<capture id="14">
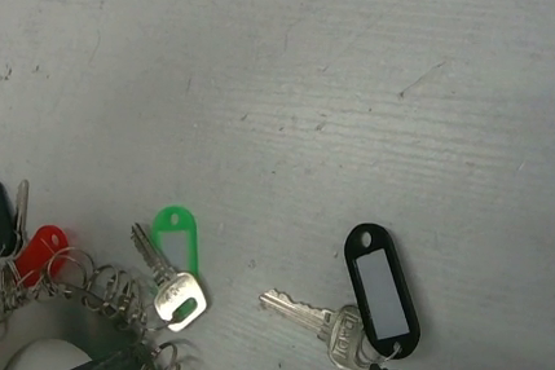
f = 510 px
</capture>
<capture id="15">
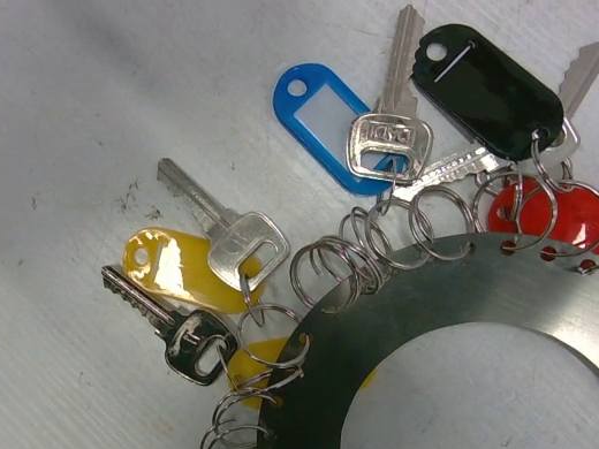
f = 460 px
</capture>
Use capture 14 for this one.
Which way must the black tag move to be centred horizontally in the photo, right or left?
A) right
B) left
B) left
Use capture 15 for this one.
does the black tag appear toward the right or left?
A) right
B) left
A) right
